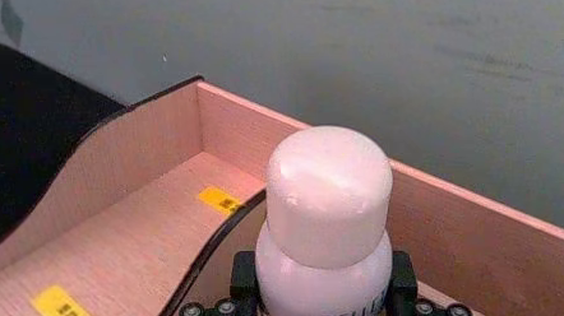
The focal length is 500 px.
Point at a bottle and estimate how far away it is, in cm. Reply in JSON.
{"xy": [322, 246], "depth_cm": 13.1}
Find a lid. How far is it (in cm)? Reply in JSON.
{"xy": [328, 172], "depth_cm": 12.8}
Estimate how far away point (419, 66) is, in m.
0.329
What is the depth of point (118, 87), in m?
0.591
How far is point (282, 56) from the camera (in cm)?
40.3
